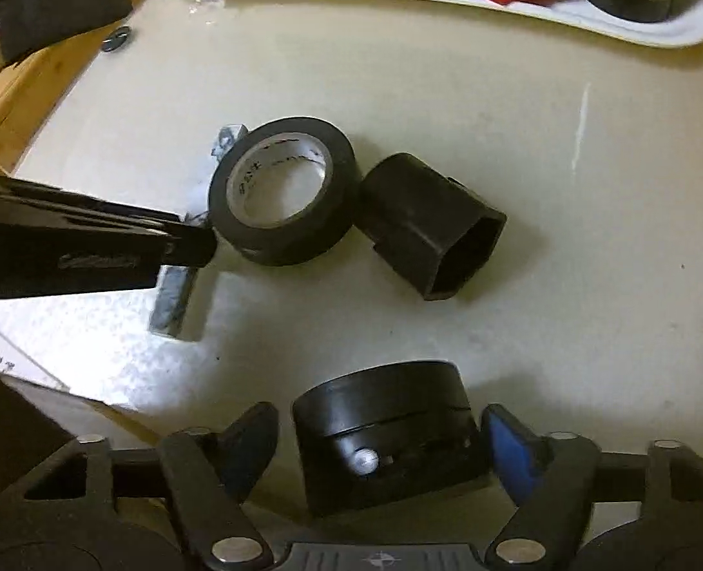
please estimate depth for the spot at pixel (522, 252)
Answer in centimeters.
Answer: About 19.2 cm from the camera.
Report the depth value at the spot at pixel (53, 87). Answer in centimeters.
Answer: It's 49.3 cm away.
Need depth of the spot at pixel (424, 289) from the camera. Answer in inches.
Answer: The depth is 6.7 in.
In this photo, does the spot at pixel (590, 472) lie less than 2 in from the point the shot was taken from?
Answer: No.
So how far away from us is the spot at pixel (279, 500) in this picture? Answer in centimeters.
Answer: Depth: 17.8 cm.
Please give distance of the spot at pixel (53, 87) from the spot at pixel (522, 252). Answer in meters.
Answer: Straight line: 0.595 m.
